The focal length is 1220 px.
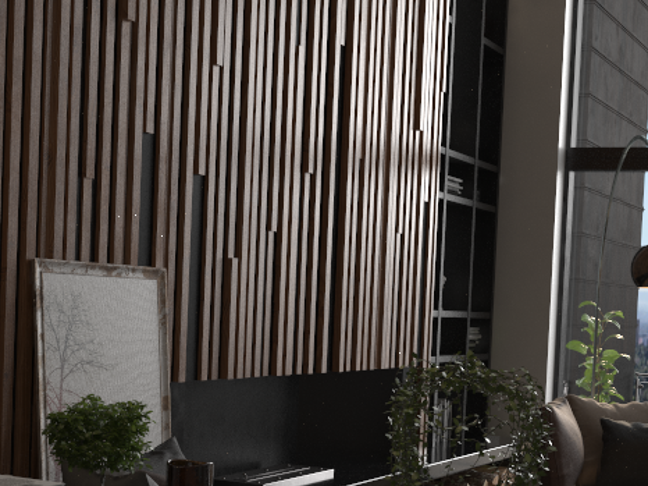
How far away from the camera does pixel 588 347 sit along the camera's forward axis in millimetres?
8483

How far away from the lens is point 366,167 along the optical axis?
20.8ft

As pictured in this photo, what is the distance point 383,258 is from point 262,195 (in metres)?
1.28

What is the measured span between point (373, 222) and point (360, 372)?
0.91 m

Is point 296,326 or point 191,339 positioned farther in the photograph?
point 296,326

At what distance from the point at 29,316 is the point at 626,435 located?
11.6 feet

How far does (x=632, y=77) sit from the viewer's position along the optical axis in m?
8.47

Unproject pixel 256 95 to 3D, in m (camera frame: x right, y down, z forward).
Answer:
(-0.28, -0.63, 5.42)

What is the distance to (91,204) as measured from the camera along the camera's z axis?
14.7 ft

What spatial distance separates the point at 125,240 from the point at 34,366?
0.65 meters

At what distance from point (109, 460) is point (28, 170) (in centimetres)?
150

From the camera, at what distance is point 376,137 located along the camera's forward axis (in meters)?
6.46

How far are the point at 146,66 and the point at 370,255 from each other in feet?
6.66

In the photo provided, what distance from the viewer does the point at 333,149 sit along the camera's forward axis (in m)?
6.02

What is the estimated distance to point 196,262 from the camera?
5067 mm

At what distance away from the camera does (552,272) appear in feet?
27.5

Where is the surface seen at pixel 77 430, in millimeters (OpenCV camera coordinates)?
(-590, 454, 2967)

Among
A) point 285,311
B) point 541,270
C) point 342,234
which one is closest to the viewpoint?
point 285,311

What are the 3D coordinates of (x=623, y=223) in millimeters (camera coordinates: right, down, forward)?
(2096, -141, 8422)

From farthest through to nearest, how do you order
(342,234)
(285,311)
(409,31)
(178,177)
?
(409,31) → (342,234) → (285,311) → (178,177)

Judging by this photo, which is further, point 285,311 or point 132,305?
point 285,311

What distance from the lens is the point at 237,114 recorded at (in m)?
5.29

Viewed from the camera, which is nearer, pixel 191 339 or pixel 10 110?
pixel 10 110
